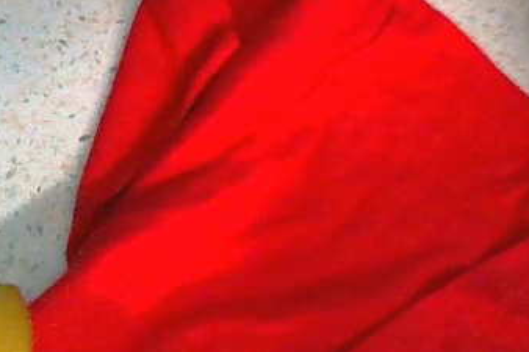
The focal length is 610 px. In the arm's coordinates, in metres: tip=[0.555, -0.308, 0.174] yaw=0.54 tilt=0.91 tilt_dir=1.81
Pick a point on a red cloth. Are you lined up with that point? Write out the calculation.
Red cloth: at (352, 262)
Where the gripper would land if lowered vertically: (188, 330)
Offset right in the image: about 0.065 m
Offset up in the image: about 0.027 m
Image right, in the arm's axes = (cos(yaw), sin(yaw)) = (cos(0.54), sin(0.54)) = (0.858, 0.514)
Image up, in the arm's axes = (-sin(yaw), cos(yaw)) = (-0.514, 0.858)
Move = offset right * image right + offset up * image up = 0.065 * (0.858, 0.514) + 0.027 * (-0.514, 0.858) = (0.042, 0.057) m
New position = tip + move = (0.555, -0.308) + (0.042, 0.057) = (0.597, -0.251) m
Length of the move = sqrt(0.042^2 + 0.057^2) = 0.071 m
Lined up (within 0.02 m)? 0.071 >= 0.02, so no
